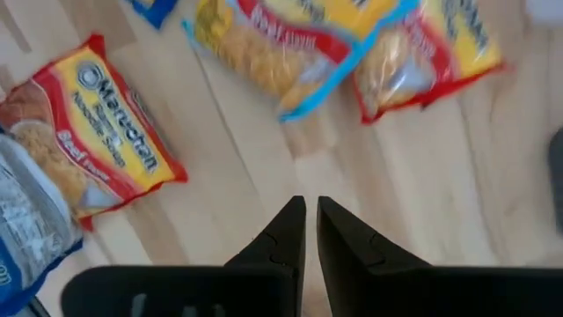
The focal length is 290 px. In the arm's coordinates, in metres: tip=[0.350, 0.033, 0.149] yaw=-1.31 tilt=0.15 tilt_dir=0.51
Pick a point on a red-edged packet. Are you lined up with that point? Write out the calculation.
Red-edged packet: pixel (88, 140)
Spot straight below the gripper: (302, 142)
Gap right in the image: about -0.177 m
Gap up in the image: about 0.006 m
Image right, in the arm's axes = (cos(yaw), sin(yaw)) = (cos(-1.31), sin(-1.31)) = (0.258, -0.966)
Image up, in the arm's axes = (-sin(yaw), cos(yaw)) = (0.966, 0.258)
Move = gap right * image right + gap up * image up = -0.177 * (0.258, -0.966) + 0.006 * (0.966, 0.258) = (-0.040, 0.173) m
Goal = tip + move = (0.350, 0.033) + (-0.040, 0.173) = (0.310, 0.206) m
Distance to move = sqrt((-0.040)^2 + 0.173^2) = 0.178 m
Lined up (within 0.02 m)? 0.178 >= 0.02, so no
